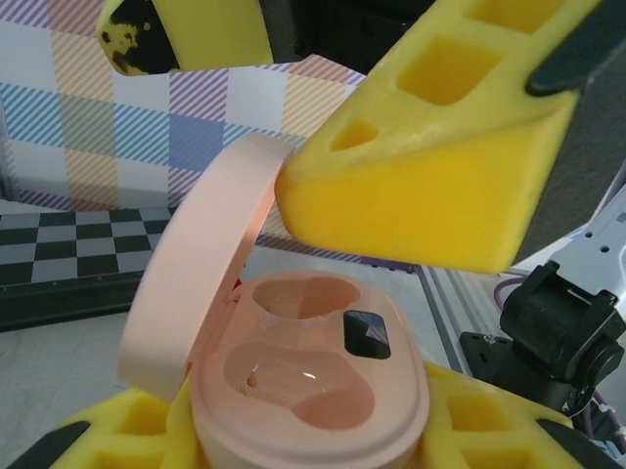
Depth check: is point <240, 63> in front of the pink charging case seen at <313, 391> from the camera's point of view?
no

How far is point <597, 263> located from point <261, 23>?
32.0 cm

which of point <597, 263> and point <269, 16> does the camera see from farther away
point <597, 263>

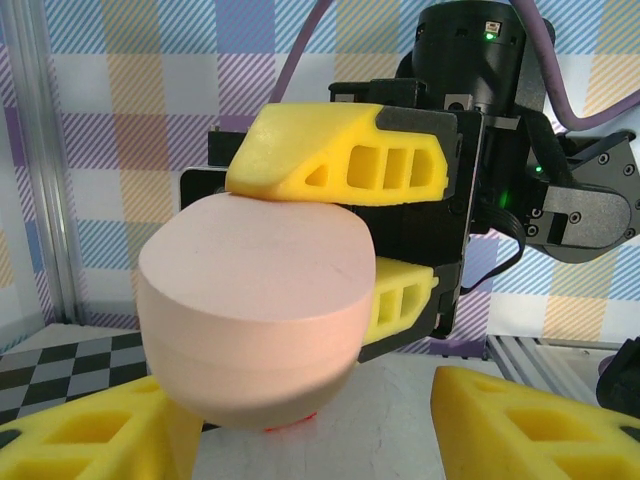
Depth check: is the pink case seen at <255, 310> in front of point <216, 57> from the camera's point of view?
yes

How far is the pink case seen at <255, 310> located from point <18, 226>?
72.8 cm

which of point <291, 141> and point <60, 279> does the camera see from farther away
point <60, 279>

